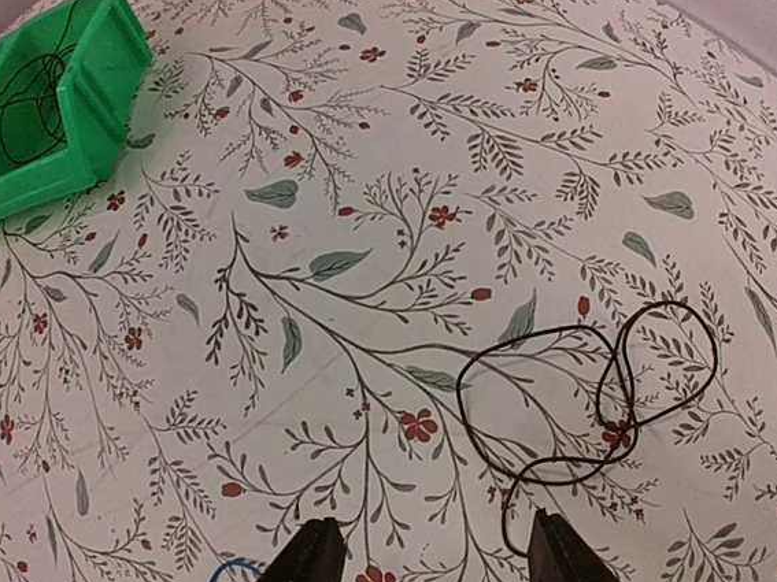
1. How far are the pincers' tips from the green divided bin at (106, 63)? Answer in centimeters. A rough figure will do.
roughly 35 cm
